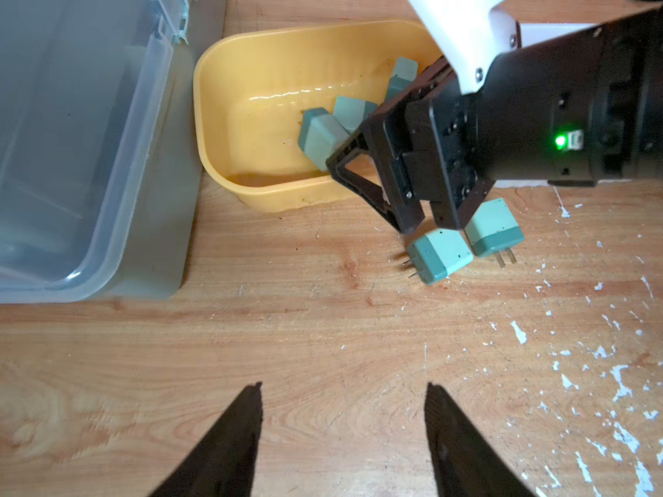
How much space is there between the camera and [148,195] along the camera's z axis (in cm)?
18.2

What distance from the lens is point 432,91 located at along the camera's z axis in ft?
0.379

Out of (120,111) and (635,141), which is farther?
(120,111)

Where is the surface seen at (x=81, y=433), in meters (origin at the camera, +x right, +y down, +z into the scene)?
(-0.194, 0.135, 0.227)

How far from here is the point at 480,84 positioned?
11.5 centimetres

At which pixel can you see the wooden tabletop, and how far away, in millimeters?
[238,344], 248 millimeters

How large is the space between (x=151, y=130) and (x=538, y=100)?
8.06 inches

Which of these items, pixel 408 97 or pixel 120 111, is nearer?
pixel 408 97

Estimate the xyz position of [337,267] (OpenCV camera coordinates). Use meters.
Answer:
(0.007, 0.017, 0.271)

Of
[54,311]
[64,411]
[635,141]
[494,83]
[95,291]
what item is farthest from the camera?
[54,311]

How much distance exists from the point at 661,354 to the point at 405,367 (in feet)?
0.805

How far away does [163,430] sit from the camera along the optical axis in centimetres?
22.8

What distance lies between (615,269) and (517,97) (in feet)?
0.948

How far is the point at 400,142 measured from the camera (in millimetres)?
129

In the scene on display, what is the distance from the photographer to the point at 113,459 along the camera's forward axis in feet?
0.730

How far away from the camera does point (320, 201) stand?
0.271m

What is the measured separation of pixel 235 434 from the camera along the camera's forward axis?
76 mm
